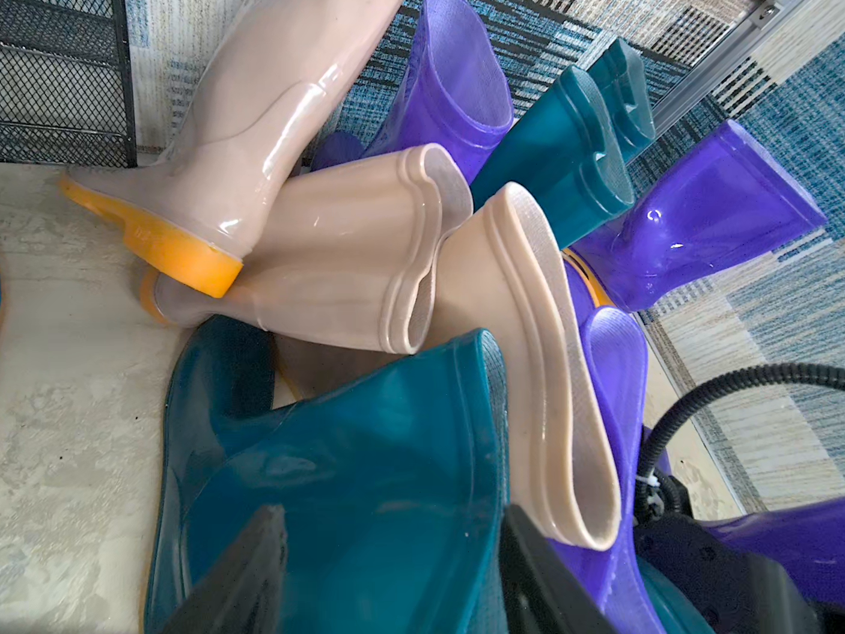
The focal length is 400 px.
If the photo is rotated 90 degrees clockwise, which ends up farther right: the beige boot located at (x=191, y=206) or the teal boot located at (x=379, y=461)? Answer: the beige boot
If a spotlight sweeping sideways lit the teal boot located at (x=379, y=461) first and then the beige boot located at (x=191, y=206), which way was it moving, right or left? Answer: left
Rotating the picture 90 degrees counterclockwise, which would sit farther left, the beige boot located at (x=191, y=206) or the teal boot located at (x=379, y=461)? Answer: the beige boot
Pulling the beige boot located at (x=191, y=206) to centre it in the picture: is the trailing edge its right or left side? Answer: left
